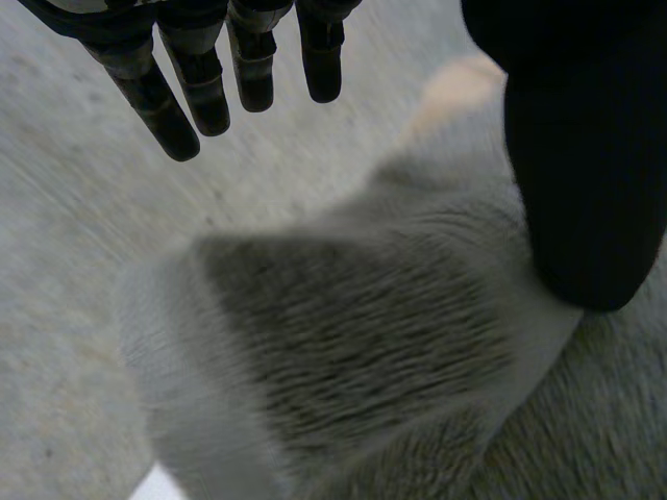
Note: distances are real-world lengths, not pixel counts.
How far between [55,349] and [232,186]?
0.954 ft

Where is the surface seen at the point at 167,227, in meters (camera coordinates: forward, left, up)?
(0.524, 0.214, 0.033)

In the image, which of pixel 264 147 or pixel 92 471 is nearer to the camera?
pixel 92 471

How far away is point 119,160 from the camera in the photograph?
1.649 ft

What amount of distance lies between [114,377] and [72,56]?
1.267 ft

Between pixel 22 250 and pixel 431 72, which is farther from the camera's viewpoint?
pixel 431 72

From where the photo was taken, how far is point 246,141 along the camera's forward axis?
601mm

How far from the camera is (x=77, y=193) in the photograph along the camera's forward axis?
1.552ft

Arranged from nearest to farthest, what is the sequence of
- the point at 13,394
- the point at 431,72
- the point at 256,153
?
1. the point at 13,394
2. the point at 256,153
3. the point at 431,72

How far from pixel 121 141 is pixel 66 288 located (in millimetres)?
189

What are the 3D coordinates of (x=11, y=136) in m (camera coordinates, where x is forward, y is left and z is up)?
(0.446, 0.355, 0.128)

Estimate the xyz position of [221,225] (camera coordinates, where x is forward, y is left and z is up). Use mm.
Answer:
(565, 156, 39)

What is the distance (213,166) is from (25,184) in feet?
0.71

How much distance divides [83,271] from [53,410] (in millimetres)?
152

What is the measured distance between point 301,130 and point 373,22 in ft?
1.00

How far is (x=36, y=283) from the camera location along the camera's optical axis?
0.44 metres

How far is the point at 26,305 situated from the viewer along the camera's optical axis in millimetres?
433

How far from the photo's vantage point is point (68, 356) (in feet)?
1.47

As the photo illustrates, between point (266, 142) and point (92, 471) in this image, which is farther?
point (266, 142)

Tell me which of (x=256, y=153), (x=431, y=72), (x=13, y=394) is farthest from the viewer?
(x=431, y=72)

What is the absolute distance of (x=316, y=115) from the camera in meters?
0.68

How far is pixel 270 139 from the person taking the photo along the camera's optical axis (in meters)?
0.62

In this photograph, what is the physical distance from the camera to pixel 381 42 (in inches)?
31.01
